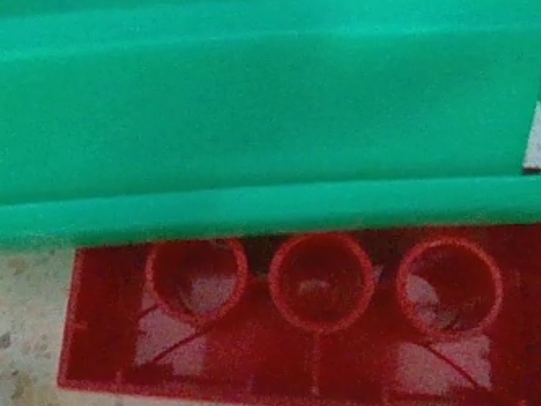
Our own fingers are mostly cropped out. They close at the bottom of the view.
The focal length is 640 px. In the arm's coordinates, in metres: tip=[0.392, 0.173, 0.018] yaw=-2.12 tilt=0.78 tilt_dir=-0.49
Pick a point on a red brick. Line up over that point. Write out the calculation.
Red brick: at (324, 320)
Going straight down, the gripper lands at: (262, 398)
Gap right in the picture ≈ 0.009 m
Gap up in the picture ≈ 0.010 m
Picture right, in the arm's axes = (cos(yaw), sin(yaw)) = (cos(-2.12), sin(-2.12)) = (-0.522, -0.853)
Picture up, in the arm's axes = (-sin(yaw), cos(yaw)) = (0.853, -0.522)
Move = gap right * picture right + gap up * picture up = 0.009 * (-0.522, -0.853) + 0.010 * (0.853, -0.522) = (0.004, -0.013) m
New position = tip + move = (0.392, 0.173) + (0.004, -0.013) = (0.396, 0.160) m
Distance to move = sqrt(0.004^2 + (-0.013)^2) = 0.014 m
Lined up to begin with (within 0.02 m)? 0.014 < 0.02, so yes
